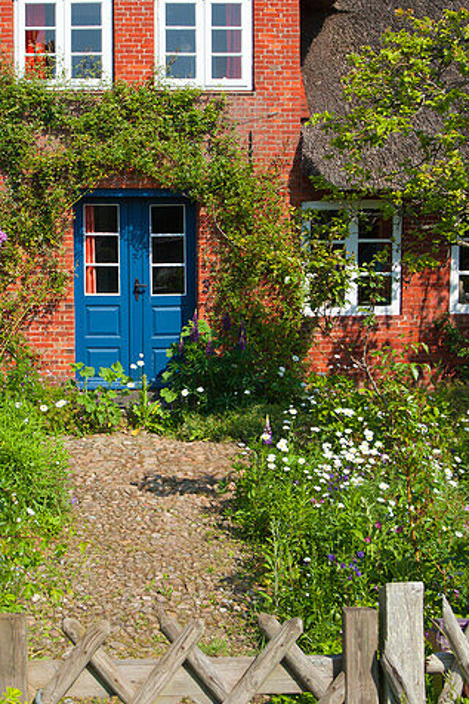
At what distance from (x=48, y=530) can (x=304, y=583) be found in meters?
2.08

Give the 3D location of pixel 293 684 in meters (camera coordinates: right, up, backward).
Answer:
(0.19, -1.12, -3.15)

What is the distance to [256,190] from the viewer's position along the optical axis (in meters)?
10.4

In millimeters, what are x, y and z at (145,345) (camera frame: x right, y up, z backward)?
(-1076, 91, -10671)

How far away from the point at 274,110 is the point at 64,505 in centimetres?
573

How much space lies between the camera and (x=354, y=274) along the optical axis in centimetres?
959

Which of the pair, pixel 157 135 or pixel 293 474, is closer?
pixel 293 474

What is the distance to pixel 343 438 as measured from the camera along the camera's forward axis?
7.79 m

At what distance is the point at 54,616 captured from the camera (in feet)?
18.0

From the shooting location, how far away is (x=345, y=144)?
8.48m

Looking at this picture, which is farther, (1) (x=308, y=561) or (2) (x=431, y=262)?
(2) (x=431, y=262)

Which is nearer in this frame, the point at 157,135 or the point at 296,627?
the point at 296,627

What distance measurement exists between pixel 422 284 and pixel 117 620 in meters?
6.91

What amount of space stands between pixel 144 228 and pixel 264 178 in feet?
5.06

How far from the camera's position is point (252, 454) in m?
8.11

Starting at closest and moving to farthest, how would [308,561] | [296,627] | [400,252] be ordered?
[296,627] < [308,561] < [400,252]

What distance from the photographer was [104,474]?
8.11 m

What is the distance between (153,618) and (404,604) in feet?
9.05

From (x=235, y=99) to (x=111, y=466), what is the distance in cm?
480

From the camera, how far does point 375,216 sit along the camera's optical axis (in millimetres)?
11072

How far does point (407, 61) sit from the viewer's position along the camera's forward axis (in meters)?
8.50

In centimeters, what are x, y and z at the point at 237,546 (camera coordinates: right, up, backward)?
(1, -139, -658)

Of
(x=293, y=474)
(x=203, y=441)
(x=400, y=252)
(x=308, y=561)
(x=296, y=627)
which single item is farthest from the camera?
(x=400, y=252)
